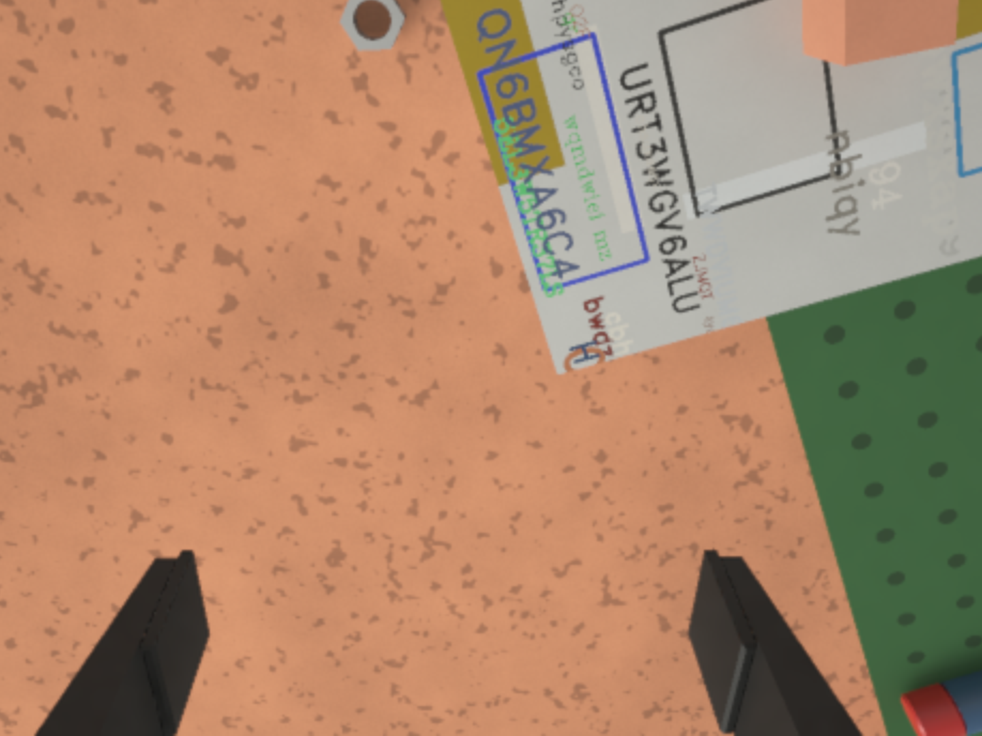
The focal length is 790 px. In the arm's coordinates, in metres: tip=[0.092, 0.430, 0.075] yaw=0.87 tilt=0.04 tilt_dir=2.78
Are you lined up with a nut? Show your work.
Nut: pixel (351, 18)
Spot straight below the gripper: (455, 300)
Error right in the picture ≈ -0.024 m
Error up in the picture ≈ 0.072 m
Picture right, in the arm's axes = (cos(yaw), sin(yaw)) = (cos(0.87), sin(0.87)) = (0.645, 0.764)
Picture up, in the arm's axes = (-sin(yaw), cos(yaw)) = (-0.764, 0.645)
Move = error right × picture right + error up × picture up = -0.024 × (0.645, 0.764) + 0.072 × (-0.764, 0.645) = (-0.070, 0.028) m
Target = tip + move = (0.092, 0.430) + (-0.070, 0.028) = (0.022, 0.458) m
Distance to move = √((-0.070)² + 0.028²) = 0.075 m
Lined up (within 0.02 m)? 0.075 ≥ 0.02, so no
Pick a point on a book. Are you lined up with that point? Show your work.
Book: pixel (713, 118)
Spot straight below the gripper: (455, 300)
Error right in the picture ≈ 0.056 m
Error up in the picture ≈ 0.053 m
Picture right, in the arm's axes = (cos(yaw), sin(yaw)) = (cos(0.87), sin(0.87)) = (0.645, 0.764)
Picture up, in the arm's axes = (-sin(yaw), cos(yaw)) = (-0.764, 0.645)
Move = error right × picture right + error up × picture up = 0.056 × (0.645, 0.764) + 0.053 × (-0.764, 0.645) = (-0.004, 0.077) m
Target = tip + move = (0.092, 0.430) + (-0.004, 0.077) = (0.088, 0.507) m
Distance to move = √((-0.004)² + 0.077²) = 0.077 m
Lined up (within 0.02 m)? 0.077 ≥ 0.02, so no
